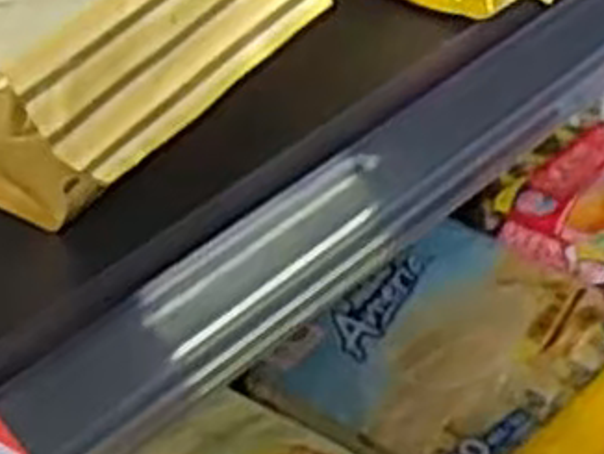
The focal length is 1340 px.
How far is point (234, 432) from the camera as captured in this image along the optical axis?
0.712 meters

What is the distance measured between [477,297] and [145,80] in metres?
0.379

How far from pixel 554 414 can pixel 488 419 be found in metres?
0.035

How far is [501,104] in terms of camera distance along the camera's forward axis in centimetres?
58.1

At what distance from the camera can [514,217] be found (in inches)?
33.23

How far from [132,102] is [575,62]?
0.241 metres

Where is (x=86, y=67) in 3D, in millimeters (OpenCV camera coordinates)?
(-68, -50, 421)

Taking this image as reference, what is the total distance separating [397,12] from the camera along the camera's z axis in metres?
0.546

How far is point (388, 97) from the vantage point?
0.496 metres

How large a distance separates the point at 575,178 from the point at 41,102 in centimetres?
53.3

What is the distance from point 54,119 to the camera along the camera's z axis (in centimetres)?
41.1

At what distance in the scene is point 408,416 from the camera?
2.352 ft

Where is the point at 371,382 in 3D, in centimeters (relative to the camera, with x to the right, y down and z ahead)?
(3.8, 8.6, 74.3)

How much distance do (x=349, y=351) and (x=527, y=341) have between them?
0.098 metres

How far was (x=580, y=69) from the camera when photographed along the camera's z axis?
599 millimetres

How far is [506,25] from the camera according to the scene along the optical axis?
516 millimetres

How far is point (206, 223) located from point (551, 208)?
43.2 centimetres

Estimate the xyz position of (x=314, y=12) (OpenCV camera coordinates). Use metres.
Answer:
(0.004, -0.078, 0.493)
